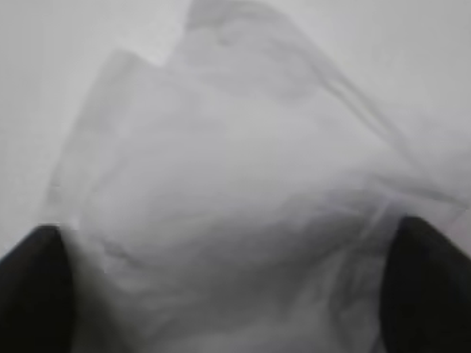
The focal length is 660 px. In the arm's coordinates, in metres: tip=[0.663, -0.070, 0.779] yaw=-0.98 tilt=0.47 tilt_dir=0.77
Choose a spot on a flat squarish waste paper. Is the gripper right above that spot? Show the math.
Flat squarish waste paper: at (234, 233)
Going straight down, the gripper lands at: (230, 279)
Gap right in the picture: about 0.001 m
Gap up in the picture: about 0.009 m
Picture right, in the arm's axes = (cos(yaw), sin(yaw)) = (cos(-0.98), sin(-0.98)) = (0.557, -0.830)
Picture up, in the arm's axes = (-sin(yaw), cos(yaw)) = (0.830, 0.557)
Move = gap right * picture right + gap up * picture up = 0.001 * (0.557, -0.830) + 0.009 * (0.830, 0.557) = (0.008, 0.004) m
Goal = tip + move = (0.663, -0.070) + (0.008, 0.004) = (0.671, -0.066) m
Length of the move = sqrt(0.008^2 + 0.004^2) = 0.009 m
Lined up (within 0.02 m)? 0.009 < 0.02, so yes
